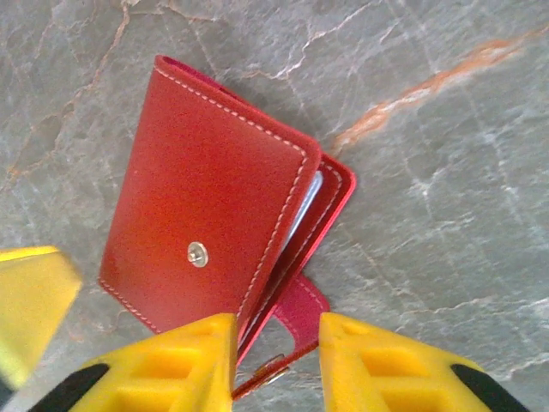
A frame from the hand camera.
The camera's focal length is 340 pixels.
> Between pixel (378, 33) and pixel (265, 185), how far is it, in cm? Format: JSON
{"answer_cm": 5.4}
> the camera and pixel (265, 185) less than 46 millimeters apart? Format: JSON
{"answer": false}
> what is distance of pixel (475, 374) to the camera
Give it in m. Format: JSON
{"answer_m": 0.061}
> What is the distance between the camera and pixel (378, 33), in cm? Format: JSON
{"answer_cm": 9.5}
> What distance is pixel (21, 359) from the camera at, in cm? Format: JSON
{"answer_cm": 9.5}
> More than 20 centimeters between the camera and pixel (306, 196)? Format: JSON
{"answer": false}
